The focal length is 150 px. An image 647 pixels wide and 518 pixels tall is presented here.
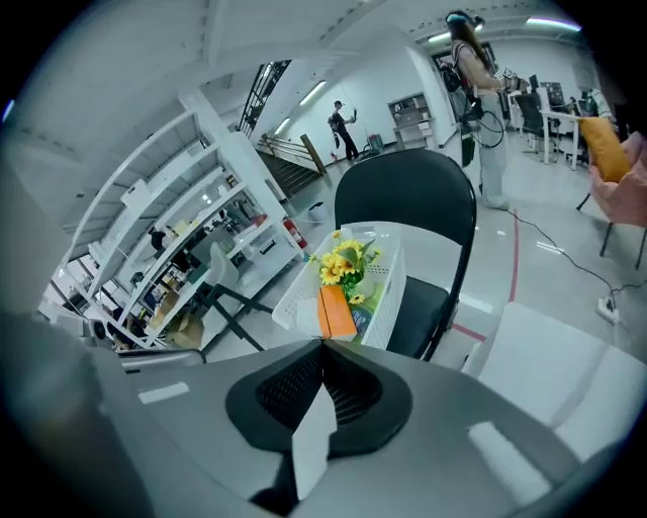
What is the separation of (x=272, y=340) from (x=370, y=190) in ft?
4.00

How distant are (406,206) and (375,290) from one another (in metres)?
0.27

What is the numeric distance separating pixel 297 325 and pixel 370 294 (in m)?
0.24

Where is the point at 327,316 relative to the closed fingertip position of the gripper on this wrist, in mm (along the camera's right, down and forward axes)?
(15, 79, 267)

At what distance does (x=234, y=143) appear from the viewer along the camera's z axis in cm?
126.4

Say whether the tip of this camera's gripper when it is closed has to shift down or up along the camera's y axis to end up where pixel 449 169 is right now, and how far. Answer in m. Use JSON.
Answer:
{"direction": "up", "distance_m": 0.240}

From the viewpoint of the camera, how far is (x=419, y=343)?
34.0 centimetres

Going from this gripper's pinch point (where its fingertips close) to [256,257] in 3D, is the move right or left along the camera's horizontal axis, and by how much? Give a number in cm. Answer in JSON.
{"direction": "left", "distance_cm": 62.3}

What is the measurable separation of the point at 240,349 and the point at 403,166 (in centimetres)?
170.3

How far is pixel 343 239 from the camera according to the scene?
0.50m

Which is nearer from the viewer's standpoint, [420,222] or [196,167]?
[420,222]

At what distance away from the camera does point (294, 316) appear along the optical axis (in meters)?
0.42

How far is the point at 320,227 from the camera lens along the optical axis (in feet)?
7.11

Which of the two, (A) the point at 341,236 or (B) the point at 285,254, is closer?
(A) the point at 341,236

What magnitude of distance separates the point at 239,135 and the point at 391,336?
435.0 cm

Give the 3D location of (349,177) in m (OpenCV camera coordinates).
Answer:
(0.081, -0.275, 0.446)

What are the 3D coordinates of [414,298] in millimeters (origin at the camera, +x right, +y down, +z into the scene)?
(285, 110, 431)

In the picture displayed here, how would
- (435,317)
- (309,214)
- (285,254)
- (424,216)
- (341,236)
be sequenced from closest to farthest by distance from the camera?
(424,216) → (435,317) → (341,236) → (285,254) → (309,214)

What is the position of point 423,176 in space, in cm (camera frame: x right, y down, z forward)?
(21.8, -19.2, 27.5)

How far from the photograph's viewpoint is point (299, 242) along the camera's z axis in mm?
1889

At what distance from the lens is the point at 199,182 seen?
132.4 centimetres

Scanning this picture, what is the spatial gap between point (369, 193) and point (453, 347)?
2.531 ft

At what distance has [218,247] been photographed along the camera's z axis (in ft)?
3.05

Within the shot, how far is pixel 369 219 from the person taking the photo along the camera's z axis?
1.463 feet

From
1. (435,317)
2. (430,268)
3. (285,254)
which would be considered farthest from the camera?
(285,254)

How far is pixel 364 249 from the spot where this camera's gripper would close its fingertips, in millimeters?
329

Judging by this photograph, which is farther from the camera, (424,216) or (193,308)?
(193,308)
